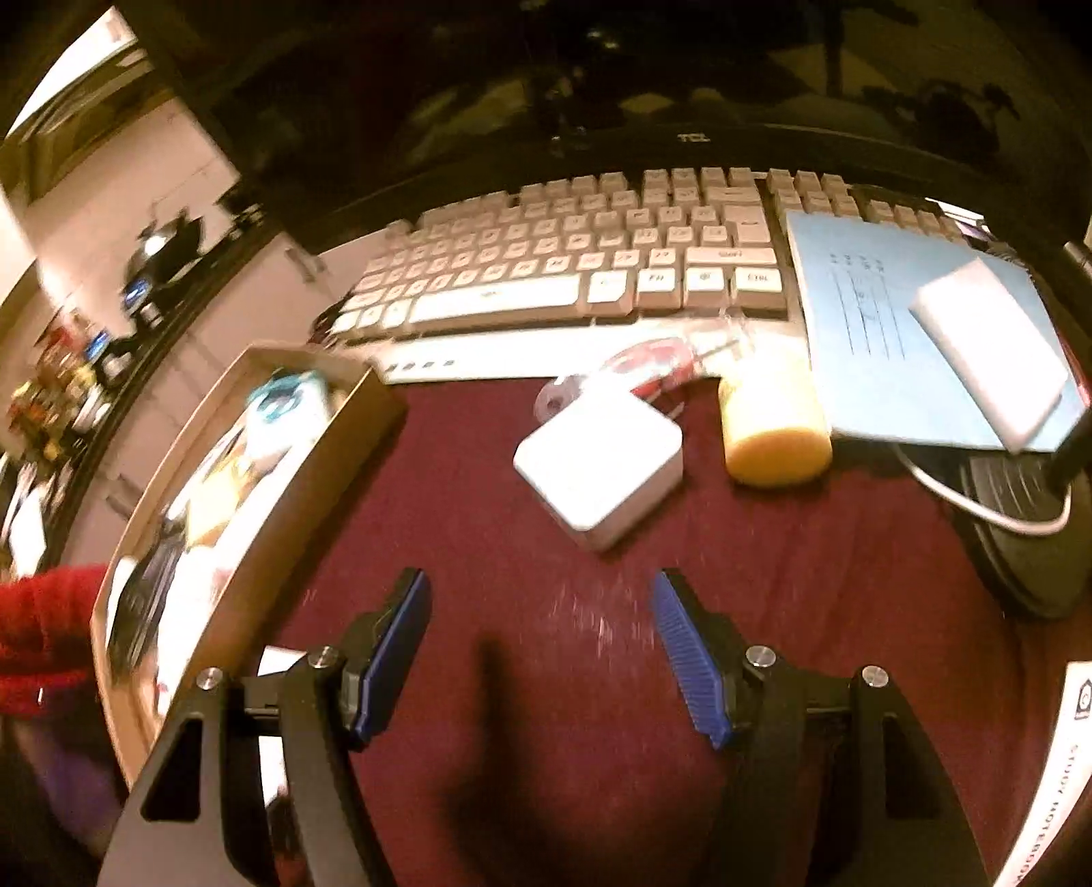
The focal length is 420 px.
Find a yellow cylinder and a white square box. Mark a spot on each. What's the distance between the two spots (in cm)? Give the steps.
Yellow cylinder: at (774, 437), depth ≈ 12.2 cm
White square box: at (601, 464), depth ≈ 14.2 cm
Offset across the image ≈ 5.6 cm
Depth offset = 14.2 - 12.2 = 2.0 cm
Straight-line distance = √(offset across the image² + depth offset²) = √(5.6² + 2.0²) = 5.9 cm
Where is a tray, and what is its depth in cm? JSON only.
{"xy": [320, 464], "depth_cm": 18.6}
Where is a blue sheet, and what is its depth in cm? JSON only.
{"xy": [880, 327], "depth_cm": 12.6}
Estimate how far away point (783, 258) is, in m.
0.176
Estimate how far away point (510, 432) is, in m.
0.195
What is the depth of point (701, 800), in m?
0.091
